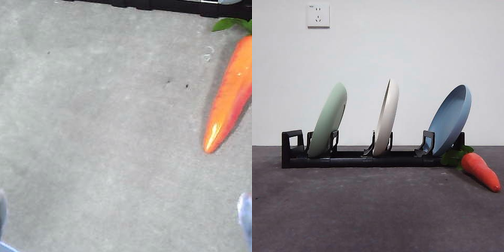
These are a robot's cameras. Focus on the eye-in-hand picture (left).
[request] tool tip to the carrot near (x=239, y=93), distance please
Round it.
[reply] 26cm
